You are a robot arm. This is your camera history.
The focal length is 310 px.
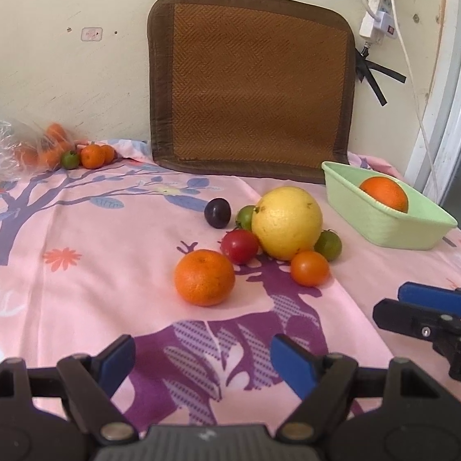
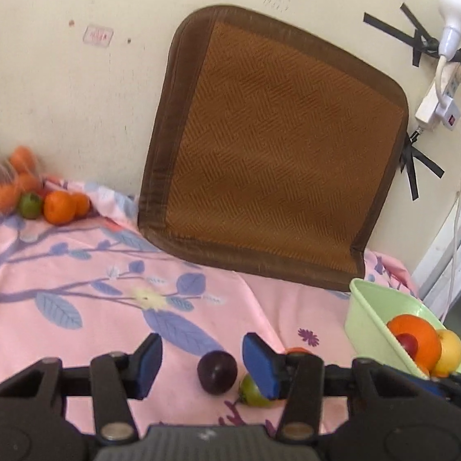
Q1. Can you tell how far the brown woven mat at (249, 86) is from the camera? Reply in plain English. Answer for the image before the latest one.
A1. 451 mm, roughly.

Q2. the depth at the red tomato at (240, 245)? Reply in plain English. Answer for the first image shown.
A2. Around 243 mm.

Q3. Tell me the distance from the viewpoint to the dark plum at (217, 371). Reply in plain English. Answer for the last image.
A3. It's about 188 mm away.

